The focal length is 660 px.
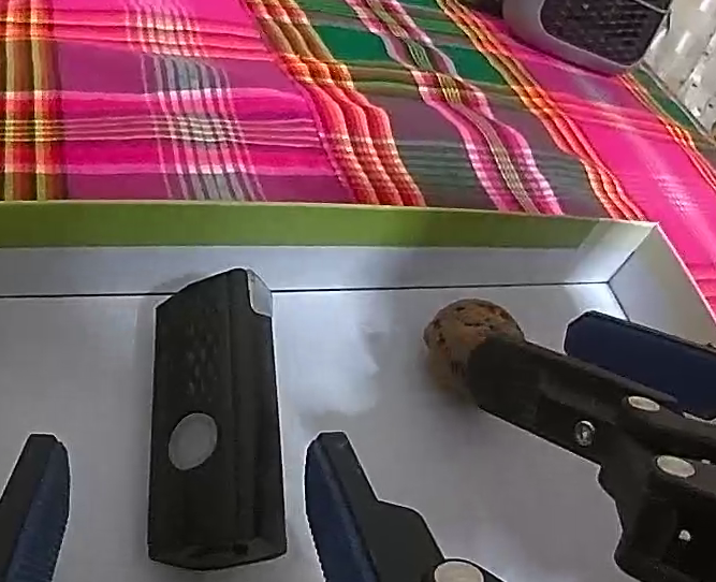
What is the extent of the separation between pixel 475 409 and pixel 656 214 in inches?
7.71

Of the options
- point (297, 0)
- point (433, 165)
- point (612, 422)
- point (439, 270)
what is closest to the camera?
point (612, 422)

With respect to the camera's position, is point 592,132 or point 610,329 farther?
point 592,132

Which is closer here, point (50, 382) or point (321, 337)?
point (50, 382)

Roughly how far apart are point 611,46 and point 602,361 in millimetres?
293

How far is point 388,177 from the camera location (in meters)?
0.251

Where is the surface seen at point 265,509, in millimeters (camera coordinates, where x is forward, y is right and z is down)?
(127, -17, 44)

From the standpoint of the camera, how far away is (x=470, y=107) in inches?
12.41

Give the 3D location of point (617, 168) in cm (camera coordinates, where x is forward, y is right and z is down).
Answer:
(33.9, 14.5, -6.4)

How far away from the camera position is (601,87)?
416 millimetres

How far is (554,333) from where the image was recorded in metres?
0.227

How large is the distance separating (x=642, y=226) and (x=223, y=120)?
16.2cm

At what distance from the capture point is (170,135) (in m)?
0.218

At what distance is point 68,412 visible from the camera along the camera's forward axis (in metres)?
0.143

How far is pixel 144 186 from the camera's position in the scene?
0.654 feet

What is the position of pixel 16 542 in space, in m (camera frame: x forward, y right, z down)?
(0.080, -0.047, 0.037)

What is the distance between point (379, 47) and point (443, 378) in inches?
7.95

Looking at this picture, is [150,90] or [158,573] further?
[150,90]

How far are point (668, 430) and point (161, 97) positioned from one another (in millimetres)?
201

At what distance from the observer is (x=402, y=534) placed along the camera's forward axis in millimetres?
89

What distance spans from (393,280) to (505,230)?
0.039m

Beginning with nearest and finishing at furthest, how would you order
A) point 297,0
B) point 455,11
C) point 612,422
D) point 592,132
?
point 612,422 < point 297,0 < point 592,132 < point 455,11

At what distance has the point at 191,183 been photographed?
20.9cm
